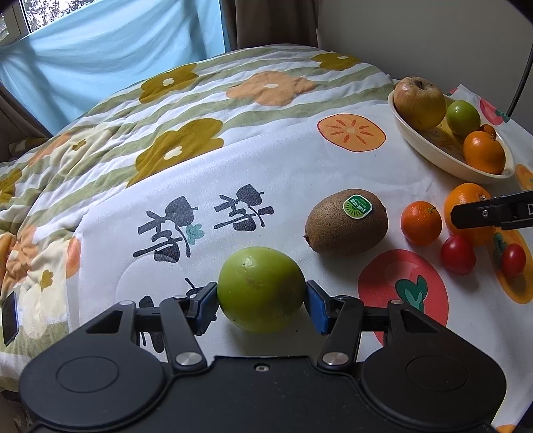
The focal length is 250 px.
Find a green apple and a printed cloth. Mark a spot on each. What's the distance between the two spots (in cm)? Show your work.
Green apple: at (262, 289), depth ≈ 12.0 cm
Printed cloth: at (266, 173), depth ≈ 24.1 cm
Difference in the image plane ≈ 8.5 cm
Depth difference = 24.1 − 12.0 = 12.1 cm
Distance = √(difference in the image plane² + depth difference²) = √(8.5² + 12.1²) = 14.8 cm
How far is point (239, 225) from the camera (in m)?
0.209
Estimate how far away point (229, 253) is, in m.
0.195
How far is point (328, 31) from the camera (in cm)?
101.1
